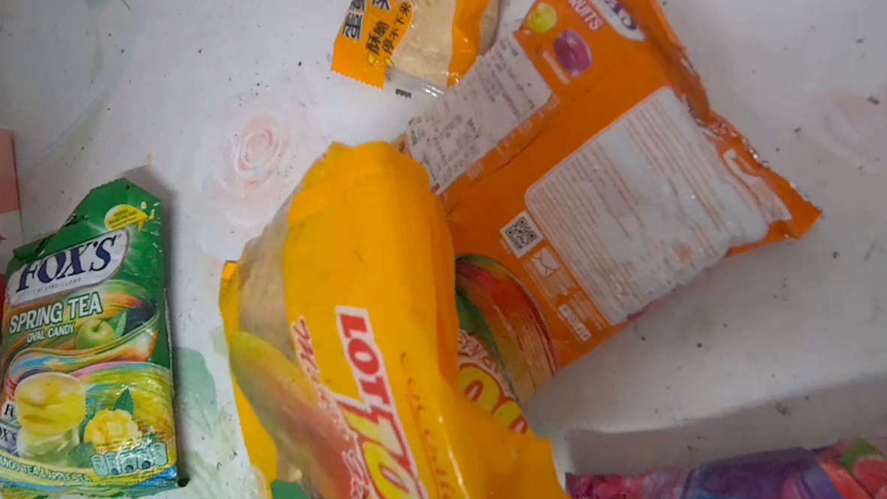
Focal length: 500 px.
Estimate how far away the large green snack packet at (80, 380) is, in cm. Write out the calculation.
Real span ≈ 15.2 cm
Edges: (72, 216), (87, 494)
Span in pixels = √((87 - 72)² + (494 - 216)²) = 278 px
Depth = focal length × real span / span in pixels = 500 × 15.2 / 278 = 27.3 cm
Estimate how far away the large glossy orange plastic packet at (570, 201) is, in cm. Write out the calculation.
Real span ≈ 10.8 cm
Edges: (473, 67), (645, 306)
Span in pixels = √((645 - 473)² + (306 - 67)²) = 294 px
Depth = focal length × real span / span in pixels = 500 × 10.8 / 294 = 18.4 cm
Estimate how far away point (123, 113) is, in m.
0.327
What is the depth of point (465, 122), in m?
0.197
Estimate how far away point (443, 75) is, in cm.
23.3
